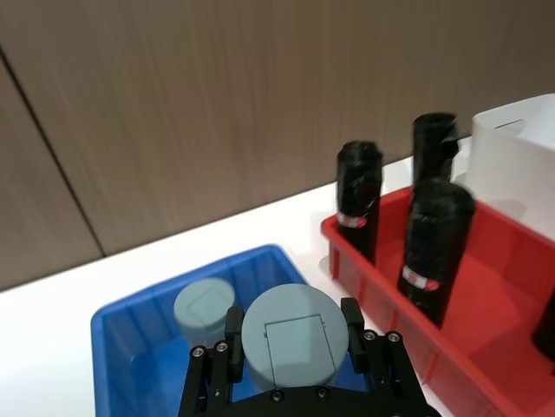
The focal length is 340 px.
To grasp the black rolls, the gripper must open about 38 mm.
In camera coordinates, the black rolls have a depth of 229 mm.
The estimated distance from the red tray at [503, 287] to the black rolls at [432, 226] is 207 mm.
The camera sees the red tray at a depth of 363 mm.
